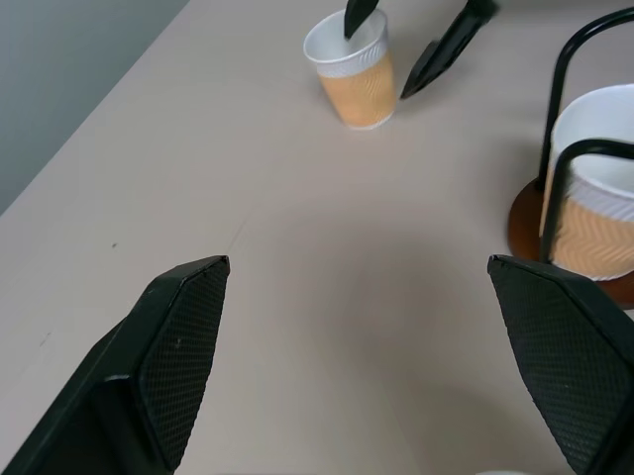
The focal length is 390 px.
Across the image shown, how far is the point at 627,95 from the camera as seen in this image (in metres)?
0.191

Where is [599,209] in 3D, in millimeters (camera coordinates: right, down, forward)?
(129, -14, 175)

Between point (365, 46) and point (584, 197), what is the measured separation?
0.233m

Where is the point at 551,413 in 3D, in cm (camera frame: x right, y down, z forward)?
(4.6, 3.4, 7.6)

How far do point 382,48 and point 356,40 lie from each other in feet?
0.114

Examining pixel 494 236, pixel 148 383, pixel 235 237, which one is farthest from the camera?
pixel 235 237

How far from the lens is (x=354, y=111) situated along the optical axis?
0.354 m

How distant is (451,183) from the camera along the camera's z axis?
1.011 feet

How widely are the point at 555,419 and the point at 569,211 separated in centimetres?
14.9

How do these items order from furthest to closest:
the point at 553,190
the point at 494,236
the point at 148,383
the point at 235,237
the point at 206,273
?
the point at 235,237
the point at 494,236
the point at 553,190
the point at 206,273
the point at 148,383

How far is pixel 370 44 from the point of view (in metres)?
0.303

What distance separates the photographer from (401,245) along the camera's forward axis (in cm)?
29.7

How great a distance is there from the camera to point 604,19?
180 millimetres

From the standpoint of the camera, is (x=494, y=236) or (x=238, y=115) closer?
(x=494, y=236)

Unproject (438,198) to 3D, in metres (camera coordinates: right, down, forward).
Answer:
(0.095, -0.032, 0.306)

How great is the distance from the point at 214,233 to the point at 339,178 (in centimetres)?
13.2

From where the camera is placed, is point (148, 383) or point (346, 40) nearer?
point (148, 383)

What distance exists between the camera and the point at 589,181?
0.553ft

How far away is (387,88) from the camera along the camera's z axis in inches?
13.57

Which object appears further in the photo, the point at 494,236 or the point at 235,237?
the point at 235,237

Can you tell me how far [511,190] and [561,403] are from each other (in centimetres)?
24.4

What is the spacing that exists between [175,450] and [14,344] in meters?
0.462

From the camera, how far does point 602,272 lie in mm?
219
